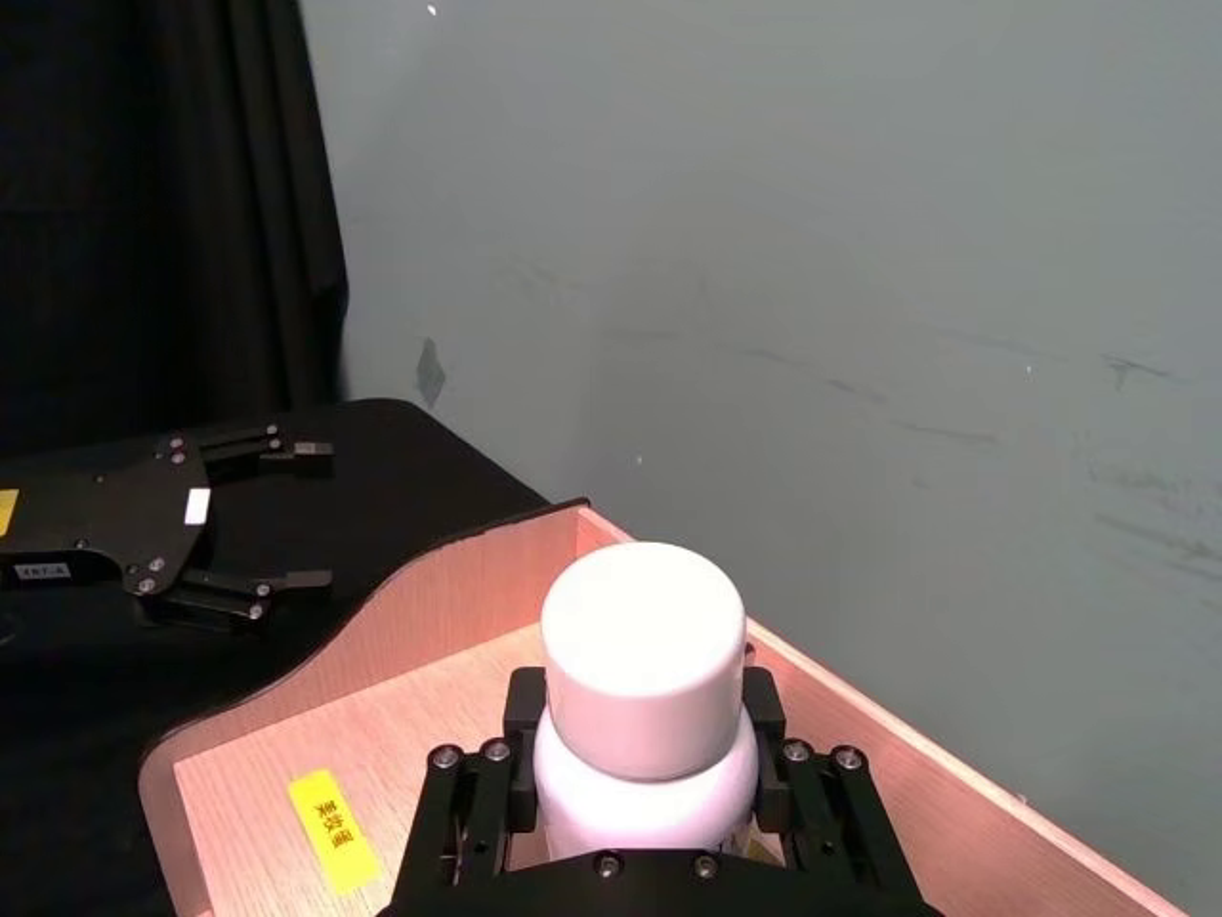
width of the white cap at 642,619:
3.1 cm
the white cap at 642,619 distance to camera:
12.3 cm
